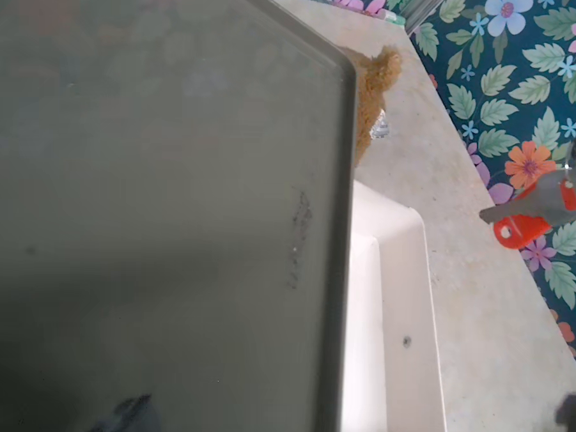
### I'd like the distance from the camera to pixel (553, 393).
22.8 inches

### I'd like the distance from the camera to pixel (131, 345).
5.3 inches

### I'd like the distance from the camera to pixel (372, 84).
15.0 inches

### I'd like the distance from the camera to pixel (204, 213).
6.3 inches

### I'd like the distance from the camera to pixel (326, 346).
6.4 inches

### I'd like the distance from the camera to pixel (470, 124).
30.3 inches

